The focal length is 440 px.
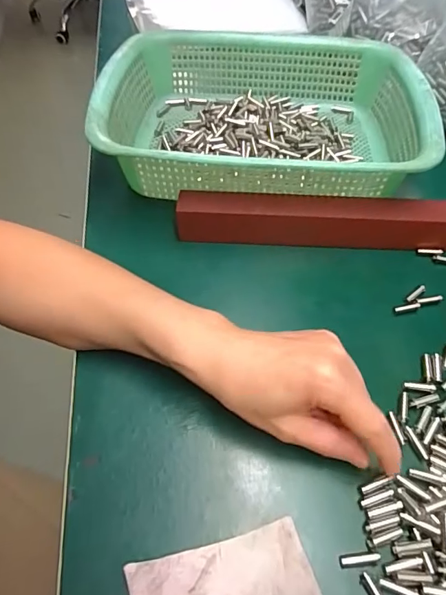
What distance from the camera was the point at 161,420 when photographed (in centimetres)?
30.1

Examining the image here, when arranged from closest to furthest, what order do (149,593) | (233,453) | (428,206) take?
(149,593) → (233,453) → (428,206)

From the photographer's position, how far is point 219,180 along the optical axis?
35.9cm

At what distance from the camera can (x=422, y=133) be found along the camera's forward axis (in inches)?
14.02

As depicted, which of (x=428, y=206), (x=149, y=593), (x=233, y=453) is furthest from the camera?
(x=428, y=206)

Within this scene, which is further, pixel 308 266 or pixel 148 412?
pixel 308 266

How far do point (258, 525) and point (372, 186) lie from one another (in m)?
0.260

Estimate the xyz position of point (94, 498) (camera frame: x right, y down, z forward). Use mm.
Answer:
(-72, 112, 274)

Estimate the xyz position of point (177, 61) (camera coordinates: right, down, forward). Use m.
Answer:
(-0.061, -0.335, 0.586)

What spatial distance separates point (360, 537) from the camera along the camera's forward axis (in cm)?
26.0

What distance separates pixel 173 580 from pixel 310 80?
1.540 ft

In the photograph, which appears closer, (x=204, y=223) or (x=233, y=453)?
(x=233, y=453)

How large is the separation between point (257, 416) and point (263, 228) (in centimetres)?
16.7

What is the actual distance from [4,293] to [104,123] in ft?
0.508

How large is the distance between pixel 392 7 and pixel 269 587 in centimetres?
56.3

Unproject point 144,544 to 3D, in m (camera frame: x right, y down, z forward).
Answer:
(-0.041, 0.130, 0.259)

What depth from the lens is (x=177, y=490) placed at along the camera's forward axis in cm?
27.5

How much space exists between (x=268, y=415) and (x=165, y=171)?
8.27 inches

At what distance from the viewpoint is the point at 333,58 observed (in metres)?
0.448

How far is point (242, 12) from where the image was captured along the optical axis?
66.4 cm

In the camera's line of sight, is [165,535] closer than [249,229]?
Yes

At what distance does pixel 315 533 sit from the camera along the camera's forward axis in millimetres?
263

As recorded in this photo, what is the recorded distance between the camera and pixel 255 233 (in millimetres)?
373
